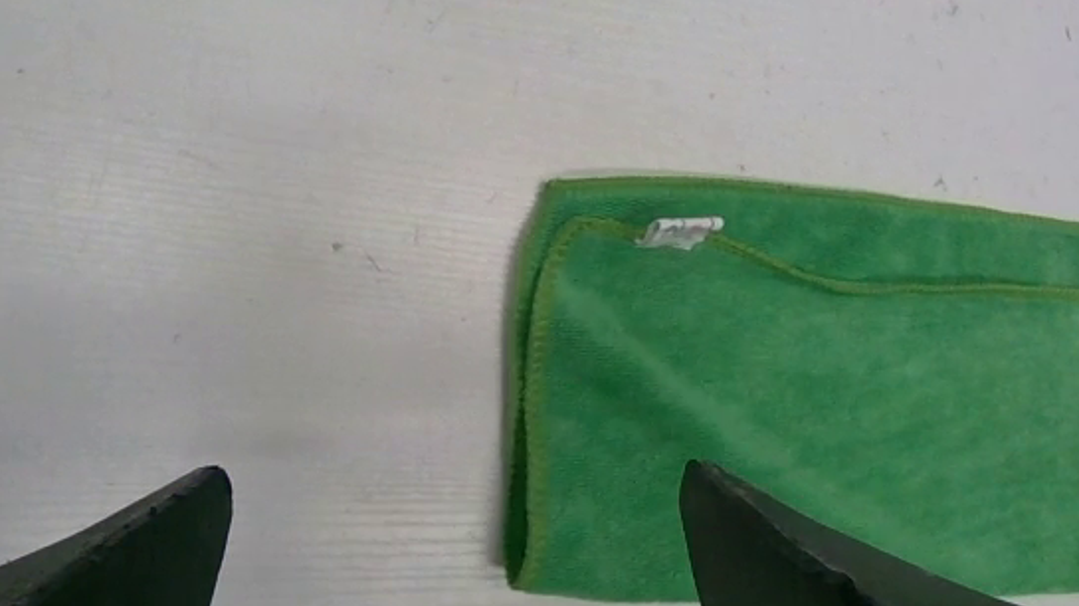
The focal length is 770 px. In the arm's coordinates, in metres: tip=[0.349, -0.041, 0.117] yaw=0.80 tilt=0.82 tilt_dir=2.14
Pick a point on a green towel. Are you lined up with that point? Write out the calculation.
Green towel: at (893, 361)
Where the gripper would land if lowered vertically: (392, 405)
Gap right in the picture ≈ 0.195 m
Gap up in the picture ≈ 0.011 m
Picture right, in the arm's axes = (cos(yaw), sin(yaw)) = (cos(0.80), sin(0.80)) = (0.697, 0.717)
Picture up, in the arm's axes = (-sin(yaw), cos(yaw)) = (-0.717, 0.697)
Move = gap right · picture right + gap up · picture up = 0.195 · (0.697, 0.717) + 0.011 · (-0.717, 0.697) = (0.128, 0.147) m
Goal = tip + move = (0.349, -0.041) + (0.128, 0.147) = (0.477, 0.106) m
Distance to move = √(0.128² + 0.147²) = 0.195 m
Lined up (within 0.02 m)? 0.195 ≥ 0.02, so no
